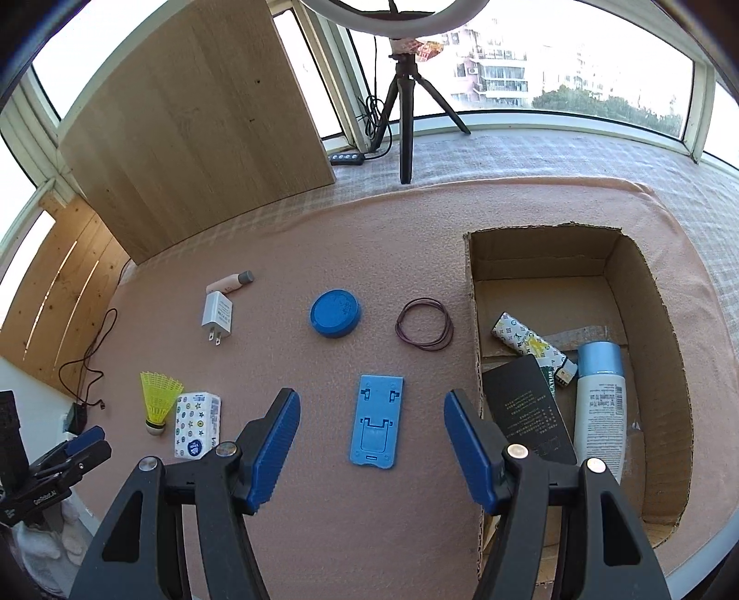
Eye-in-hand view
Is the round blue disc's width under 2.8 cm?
nope
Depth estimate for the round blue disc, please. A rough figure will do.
approx. 27 cm
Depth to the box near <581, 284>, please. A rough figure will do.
approx. 22 cm
